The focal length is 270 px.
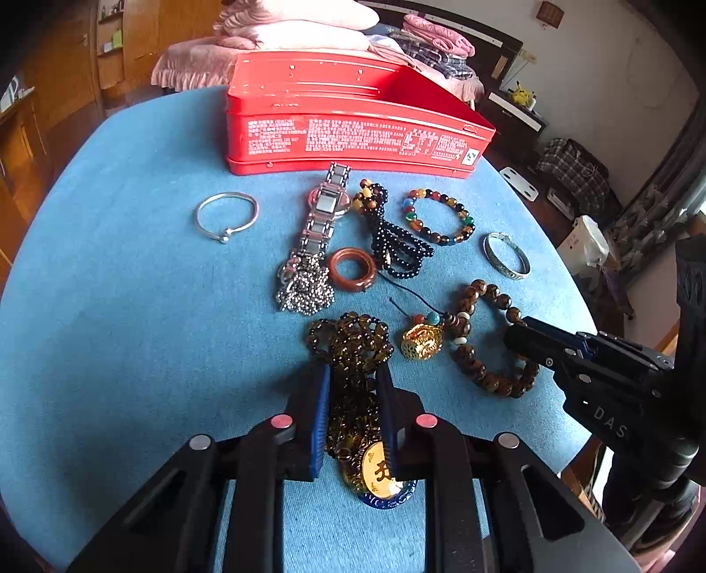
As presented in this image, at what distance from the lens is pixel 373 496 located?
0.10 metres

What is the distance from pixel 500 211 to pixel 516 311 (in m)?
0.14

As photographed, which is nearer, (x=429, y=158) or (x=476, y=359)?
(x=476, y=359)

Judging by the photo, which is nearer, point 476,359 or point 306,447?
point 306,447

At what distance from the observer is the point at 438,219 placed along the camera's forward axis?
0.20 m

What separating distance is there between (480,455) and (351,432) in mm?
59

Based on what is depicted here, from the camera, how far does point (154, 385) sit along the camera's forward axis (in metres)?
0.10

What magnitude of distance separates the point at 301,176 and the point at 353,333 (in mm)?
138

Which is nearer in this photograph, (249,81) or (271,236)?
(271,236)

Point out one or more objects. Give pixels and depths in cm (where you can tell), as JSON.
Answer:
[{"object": "dark necklace", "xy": [350, 343]}, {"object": "watch", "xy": [319, 221], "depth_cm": 16.4}]

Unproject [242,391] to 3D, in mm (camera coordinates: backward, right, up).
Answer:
(-114, -52, -43)

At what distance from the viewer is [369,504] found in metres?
0.10

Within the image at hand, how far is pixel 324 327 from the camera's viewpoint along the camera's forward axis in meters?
0.13

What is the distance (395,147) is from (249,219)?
13.4cm

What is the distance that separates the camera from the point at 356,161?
0.676 feet

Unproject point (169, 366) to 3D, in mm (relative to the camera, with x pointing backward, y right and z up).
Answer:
(-110, -91, -33)

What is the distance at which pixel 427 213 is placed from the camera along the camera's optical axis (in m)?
0.21

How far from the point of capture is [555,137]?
4.726 ft
